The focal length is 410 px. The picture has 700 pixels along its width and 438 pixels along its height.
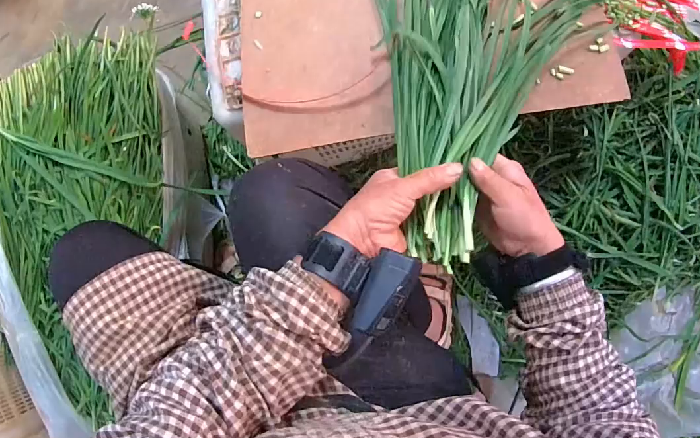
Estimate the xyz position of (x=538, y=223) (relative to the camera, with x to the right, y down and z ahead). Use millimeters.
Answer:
(164, 6, 329)

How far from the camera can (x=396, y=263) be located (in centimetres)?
31.0

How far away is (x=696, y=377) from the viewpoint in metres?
0.49

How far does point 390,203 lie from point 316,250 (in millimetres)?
71

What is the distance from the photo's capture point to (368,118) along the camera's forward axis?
0.42 m

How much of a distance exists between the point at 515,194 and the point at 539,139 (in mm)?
327

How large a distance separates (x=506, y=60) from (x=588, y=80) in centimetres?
11.3

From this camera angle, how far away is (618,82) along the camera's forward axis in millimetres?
394

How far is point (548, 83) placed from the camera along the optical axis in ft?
1.32

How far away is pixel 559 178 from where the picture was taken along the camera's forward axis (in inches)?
22.79

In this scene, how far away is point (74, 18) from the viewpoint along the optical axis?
2.851ft

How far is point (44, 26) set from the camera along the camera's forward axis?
34.60 inches

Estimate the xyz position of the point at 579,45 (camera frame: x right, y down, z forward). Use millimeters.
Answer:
(276, -207, 401)

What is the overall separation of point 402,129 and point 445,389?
0.902 feet

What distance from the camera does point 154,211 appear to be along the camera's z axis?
527 millimetres

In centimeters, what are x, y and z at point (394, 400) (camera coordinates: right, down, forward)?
(4.1, 18.3, 37.8)
